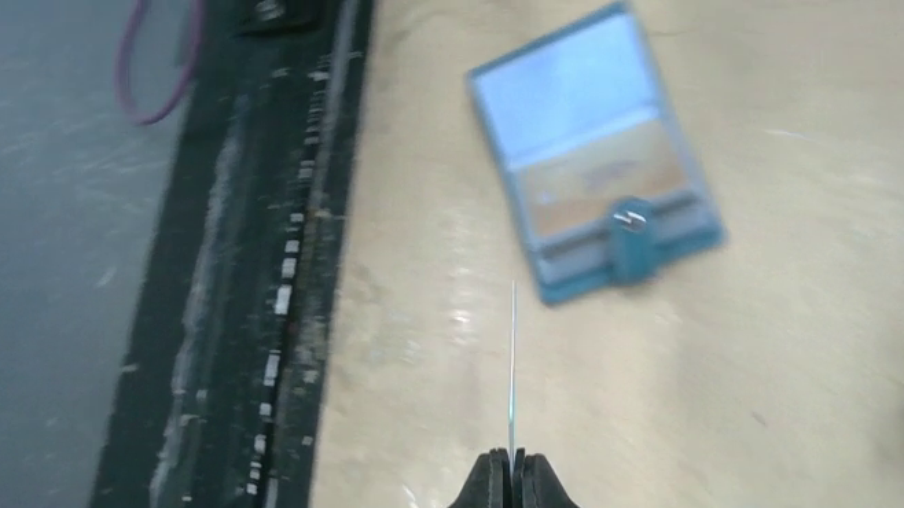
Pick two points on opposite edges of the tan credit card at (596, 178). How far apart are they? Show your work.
True size ≈ 8.6 cm
Edge pixels: (526, 204), (675, 151)
Apparent size = √((675 - 526)² + (204 - 151)²) = 158 px
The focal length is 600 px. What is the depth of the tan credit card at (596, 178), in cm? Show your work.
Depth = focal length × true size / apparent size = 600 × 8.6 / 158 = 32.7 cm
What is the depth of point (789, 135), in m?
0.329
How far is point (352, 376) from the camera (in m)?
0.355
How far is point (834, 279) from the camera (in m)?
0.303
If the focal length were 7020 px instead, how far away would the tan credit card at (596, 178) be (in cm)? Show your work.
Depth = focal length × true size / apparent size = 7020 × 8.6 / 158 = 382.1 cm
